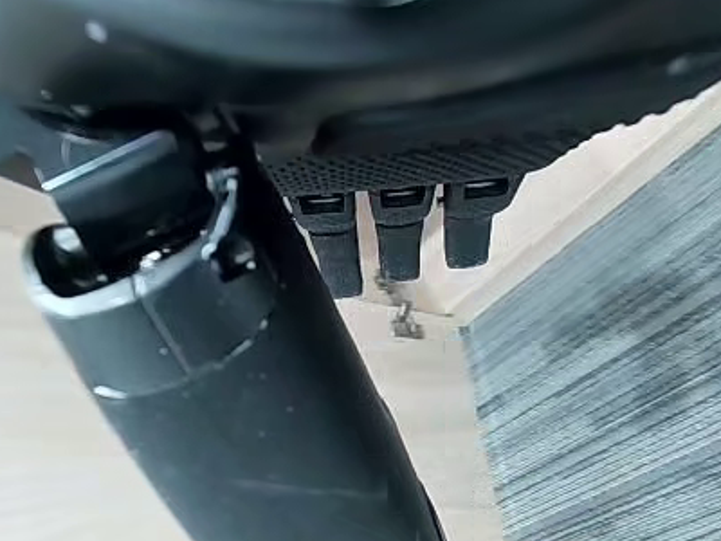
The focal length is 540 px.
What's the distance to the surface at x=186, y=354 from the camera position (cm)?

About 5.9 cm

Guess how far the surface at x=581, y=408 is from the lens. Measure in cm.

About 64.5 cm

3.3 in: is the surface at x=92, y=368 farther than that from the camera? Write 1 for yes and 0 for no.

0

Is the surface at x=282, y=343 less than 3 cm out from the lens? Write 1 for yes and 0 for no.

0

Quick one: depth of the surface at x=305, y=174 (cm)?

About 8.0 cm

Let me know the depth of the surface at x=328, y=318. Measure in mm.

About 72 mm

